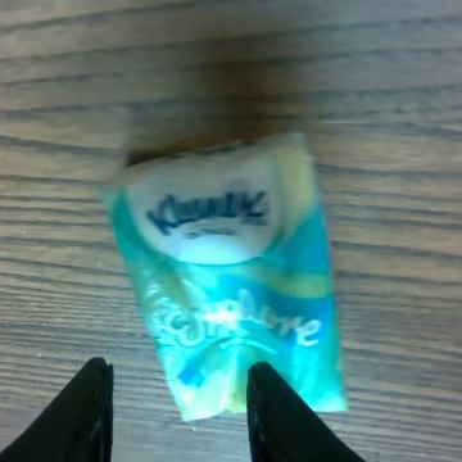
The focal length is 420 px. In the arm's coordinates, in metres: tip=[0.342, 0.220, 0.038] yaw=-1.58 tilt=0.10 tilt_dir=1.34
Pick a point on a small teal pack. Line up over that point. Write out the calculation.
Small teal pack: pixel (216, 209)
Spot straight below the gripper: (196, 338)
Gap right in the image ≈ 0.004 m
Gap up in the image ≈ 0.036 m
Image right, in the arm's axes = (cos(yaw), sin(yaw)) = (cos(-1.58), sin(-1.58)) = (-0.009, -1.000)
Image up, in the arm's axes = (-sin(yaw), cos(yaw)) = (1.000, -0.009)
Move = gap right × image right + gap up × image up = 0.004 × (-0.009, -1.000) + 0.036 × (1.000, -0.009) = (0.036, -0.004) m
Goal = tip + move = (0.342, 0.220) + (0.036, -0.004) = (0.378, 0.216) m
Length of the move = √(0.036² + (-0.004)²) = 0.036 m
Lined up before the move (within 0.02 m)? 0.036 ≥ 0.02, so no
